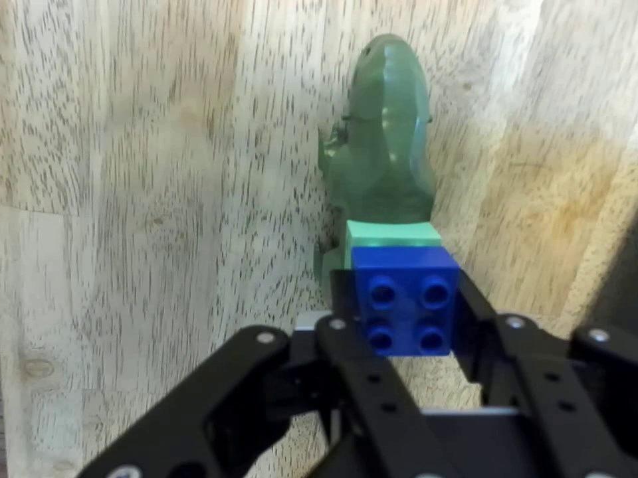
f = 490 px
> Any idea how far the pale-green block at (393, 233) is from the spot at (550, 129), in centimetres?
They're about 11.6 cm apart.
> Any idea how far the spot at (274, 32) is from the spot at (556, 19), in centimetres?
They're about 12.5 cm apart.
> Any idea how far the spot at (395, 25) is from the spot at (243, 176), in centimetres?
They're about 9.4 cm apart.
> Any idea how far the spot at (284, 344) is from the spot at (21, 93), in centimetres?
They're about 16.9 cm apart.
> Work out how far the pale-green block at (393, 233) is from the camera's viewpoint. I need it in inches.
6.9 in, roughly.
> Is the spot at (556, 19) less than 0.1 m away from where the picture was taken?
no
